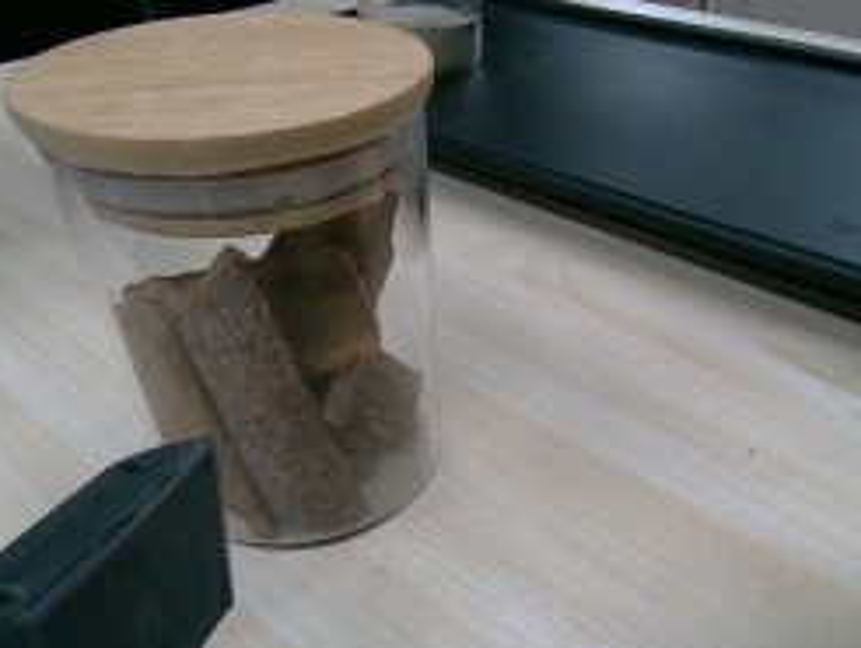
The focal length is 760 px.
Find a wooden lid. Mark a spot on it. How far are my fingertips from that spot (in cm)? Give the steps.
Where the fingertips would meet: at (542, 465), depth ≈ 11.2 cm
Wooden lid: at (243, 92), depth ≈ 11.4 cm
Forward = object depth - fingertip depth = 11.4 - 11.2 = 0.2 cm
Right of the fingertips ≈ -4.5 cm
Down from the fingertips ≈ -5.6 cm
Straight-line distance = sqrt(forward^2 + right^2 + down^2) = sqrt(0.2^2 + (-4.5)^2 + (-5.6)^2) = 7.2 cm
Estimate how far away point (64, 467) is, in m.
0.18
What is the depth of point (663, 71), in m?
0.36
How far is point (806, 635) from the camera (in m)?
0.14
